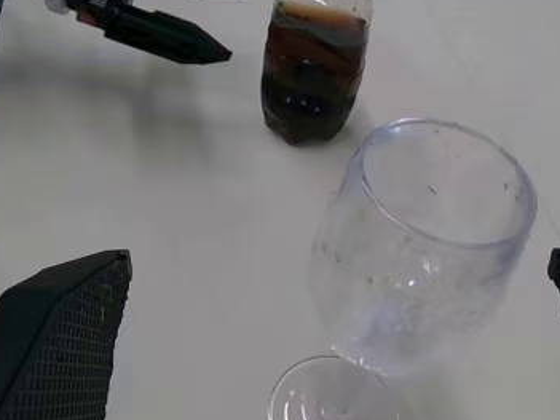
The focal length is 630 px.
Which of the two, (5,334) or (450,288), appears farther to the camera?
(450,288)

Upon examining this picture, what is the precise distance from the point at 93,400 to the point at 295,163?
1.182 ft

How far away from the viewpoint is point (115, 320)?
0.320 ft

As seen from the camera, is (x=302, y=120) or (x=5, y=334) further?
(x=302, y=120)

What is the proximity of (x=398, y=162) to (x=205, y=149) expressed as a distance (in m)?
0.245

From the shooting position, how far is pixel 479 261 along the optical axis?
0.184 meters

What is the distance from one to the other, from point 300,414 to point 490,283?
160 mm

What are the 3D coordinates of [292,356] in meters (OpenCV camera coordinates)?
(0.007, 0.080, 0.342)

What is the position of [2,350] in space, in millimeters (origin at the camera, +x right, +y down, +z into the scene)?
(-30, 15, 66)

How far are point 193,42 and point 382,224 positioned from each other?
24.4 cm

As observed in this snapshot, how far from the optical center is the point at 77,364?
79 millimetres

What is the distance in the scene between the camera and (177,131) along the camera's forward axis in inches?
17.62

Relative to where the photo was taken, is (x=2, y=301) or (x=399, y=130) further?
(x=399, y=130)

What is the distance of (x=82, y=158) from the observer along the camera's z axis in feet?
1.371

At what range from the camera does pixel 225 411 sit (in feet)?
1.039

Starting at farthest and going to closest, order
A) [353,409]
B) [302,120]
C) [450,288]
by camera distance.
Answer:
[302,120] → [353,409] → [450,288]

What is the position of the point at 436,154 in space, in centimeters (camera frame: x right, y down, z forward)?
(5.3, -1.9, 21.3)

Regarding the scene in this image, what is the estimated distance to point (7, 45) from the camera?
48.2 centimetres

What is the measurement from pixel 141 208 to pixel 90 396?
1.052ft

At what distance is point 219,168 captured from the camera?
42.9cm

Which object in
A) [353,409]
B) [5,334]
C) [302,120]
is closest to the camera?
[5,334]

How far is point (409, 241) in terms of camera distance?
0.606ft

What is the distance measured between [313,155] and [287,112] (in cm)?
3.7
